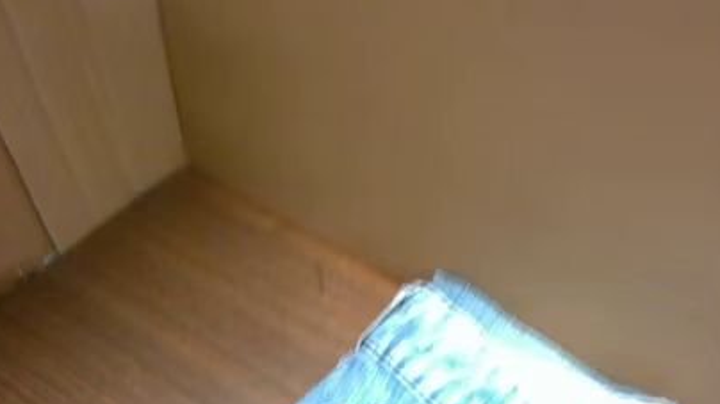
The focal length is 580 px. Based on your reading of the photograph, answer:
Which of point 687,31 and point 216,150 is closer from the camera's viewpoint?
point 687,31

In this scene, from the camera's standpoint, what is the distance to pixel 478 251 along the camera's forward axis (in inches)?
11.96

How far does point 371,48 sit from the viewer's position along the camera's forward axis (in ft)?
0.874

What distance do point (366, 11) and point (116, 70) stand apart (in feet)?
0.581

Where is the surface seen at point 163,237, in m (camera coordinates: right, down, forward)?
(-0.133, 0.025, 0.391)

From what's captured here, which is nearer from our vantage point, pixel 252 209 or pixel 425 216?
pixel 425 216

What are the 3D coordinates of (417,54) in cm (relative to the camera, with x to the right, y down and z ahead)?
(2.5, -6.3, 25.2)

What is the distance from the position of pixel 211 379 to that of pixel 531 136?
0.214 m

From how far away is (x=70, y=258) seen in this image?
0.373 metres

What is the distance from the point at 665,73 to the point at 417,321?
138mm

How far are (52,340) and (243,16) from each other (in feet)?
0.700

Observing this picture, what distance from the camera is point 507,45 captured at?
22.4 cm

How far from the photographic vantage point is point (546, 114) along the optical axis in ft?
0.759

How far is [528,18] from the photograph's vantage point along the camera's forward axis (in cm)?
21.3

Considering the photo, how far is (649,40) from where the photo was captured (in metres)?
0.191

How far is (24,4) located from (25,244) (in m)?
0.141

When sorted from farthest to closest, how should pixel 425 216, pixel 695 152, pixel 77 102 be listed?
pixel 77 102 > pixel 425 216 > pixel 695 152

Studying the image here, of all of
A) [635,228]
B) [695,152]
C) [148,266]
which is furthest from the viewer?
[148,266]

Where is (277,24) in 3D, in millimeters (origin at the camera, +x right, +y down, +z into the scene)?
(-41, -89, 295)

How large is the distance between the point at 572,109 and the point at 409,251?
5.71 inches

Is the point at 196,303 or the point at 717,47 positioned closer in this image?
the point at 717,47

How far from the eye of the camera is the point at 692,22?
0.591 ft

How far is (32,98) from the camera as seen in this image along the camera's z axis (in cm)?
31.3
